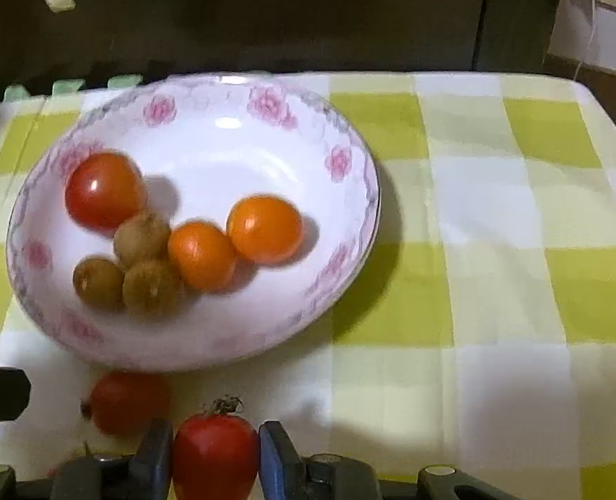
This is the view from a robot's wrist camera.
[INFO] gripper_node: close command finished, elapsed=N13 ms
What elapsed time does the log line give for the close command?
N13 ms
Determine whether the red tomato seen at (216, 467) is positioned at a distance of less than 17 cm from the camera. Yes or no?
yes
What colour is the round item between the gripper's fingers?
Red
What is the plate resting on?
A table with a checked tablecloth
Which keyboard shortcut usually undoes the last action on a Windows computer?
Ctrl+Z
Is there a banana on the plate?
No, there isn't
